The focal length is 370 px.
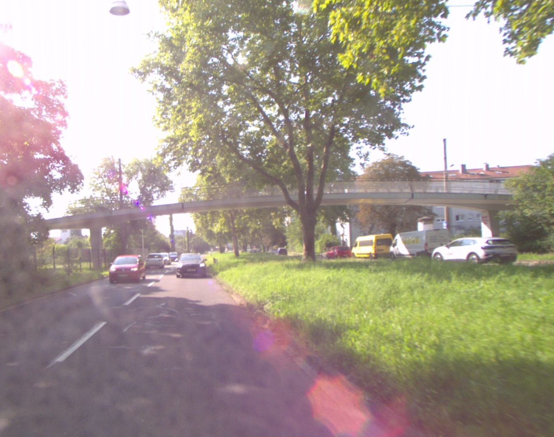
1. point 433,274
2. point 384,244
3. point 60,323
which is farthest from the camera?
point 384,244

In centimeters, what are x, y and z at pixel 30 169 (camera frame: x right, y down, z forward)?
(-996, -209, 1341)

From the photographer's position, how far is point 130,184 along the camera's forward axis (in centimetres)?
3866

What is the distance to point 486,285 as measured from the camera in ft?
31.2

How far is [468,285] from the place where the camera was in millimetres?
9637

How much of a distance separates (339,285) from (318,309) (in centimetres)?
228

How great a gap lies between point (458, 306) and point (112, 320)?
23.7 ft

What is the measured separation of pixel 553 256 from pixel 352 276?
65.0ft

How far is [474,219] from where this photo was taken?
83238 mm

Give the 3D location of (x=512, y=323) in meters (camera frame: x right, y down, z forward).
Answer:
(2.97, 1.43, 5.75)

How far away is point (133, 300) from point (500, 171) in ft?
292

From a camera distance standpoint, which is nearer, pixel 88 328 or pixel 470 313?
pixel 470 313

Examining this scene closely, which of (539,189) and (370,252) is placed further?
(370,252)

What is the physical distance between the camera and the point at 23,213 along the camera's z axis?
43.1 ft

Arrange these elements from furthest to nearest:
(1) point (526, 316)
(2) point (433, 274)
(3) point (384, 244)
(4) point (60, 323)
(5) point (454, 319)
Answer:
(3) point (384, 244) → (2) point (433, 274) → (4) point (60, 323) → (5) point (454, 319) → (1) point (526, 316)

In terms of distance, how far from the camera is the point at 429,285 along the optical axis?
9.45 meters

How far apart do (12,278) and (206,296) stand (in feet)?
22.5

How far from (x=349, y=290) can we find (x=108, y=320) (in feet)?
19.3

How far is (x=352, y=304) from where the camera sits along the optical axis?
7888 millimetres

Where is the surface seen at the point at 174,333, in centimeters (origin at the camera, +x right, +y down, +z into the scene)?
(-212, 232, 713)

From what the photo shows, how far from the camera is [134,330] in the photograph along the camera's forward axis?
7369 mm

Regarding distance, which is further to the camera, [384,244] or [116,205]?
[384,244]

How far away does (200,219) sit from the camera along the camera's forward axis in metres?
49.2
